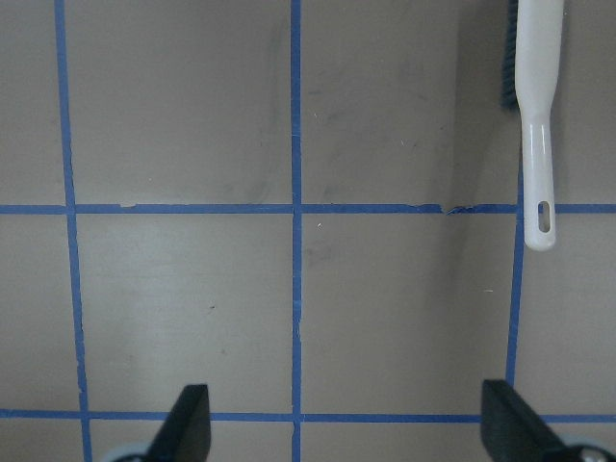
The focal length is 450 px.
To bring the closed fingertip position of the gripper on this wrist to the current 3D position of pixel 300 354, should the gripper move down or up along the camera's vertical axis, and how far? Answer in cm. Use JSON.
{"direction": "down", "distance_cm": 7.9}

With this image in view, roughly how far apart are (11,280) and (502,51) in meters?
0.578

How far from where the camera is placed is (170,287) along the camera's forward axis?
0.491 m

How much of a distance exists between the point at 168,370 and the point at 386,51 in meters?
0.417

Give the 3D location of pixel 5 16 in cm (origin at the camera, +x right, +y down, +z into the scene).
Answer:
(-31.1, -22.1, 45.3)

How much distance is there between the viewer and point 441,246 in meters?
0.479

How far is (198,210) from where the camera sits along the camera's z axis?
47.8 cm

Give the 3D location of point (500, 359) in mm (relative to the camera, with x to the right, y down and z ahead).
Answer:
(213, 141, 495)

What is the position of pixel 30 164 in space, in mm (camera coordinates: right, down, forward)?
(-297, -73, 474)

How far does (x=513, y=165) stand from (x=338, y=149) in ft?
0.600

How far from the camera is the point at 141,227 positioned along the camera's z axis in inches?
18.98

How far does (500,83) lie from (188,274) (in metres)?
0.383

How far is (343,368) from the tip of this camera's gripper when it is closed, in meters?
0.354

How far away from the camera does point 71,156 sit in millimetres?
472

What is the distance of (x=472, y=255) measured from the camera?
1.573 feet

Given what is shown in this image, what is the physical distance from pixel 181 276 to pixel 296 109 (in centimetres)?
21.9

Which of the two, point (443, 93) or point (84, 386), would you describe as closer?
point (443, 93)

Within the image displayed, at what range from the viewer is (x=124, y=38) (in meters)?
0.454

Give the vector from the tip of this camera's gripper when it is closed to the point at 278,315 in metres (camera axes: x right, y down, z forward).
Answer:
(-0.046, 0.033, 0.333)

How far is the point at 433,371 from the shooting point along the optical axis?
19.64 inches

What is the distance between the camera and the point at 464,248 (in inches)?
18.85

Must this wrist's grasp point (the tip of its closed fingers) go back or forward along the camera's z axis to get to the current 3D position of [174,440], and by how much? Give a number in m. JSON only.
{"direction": "back", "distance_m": 0.048}

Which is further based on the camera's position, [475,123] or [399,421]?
[399,421]

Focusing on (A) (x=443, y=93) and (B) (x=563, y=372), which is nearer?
(A) (x=443, y=93)

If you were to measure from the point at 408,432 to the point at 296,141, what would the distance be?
0.350 metres
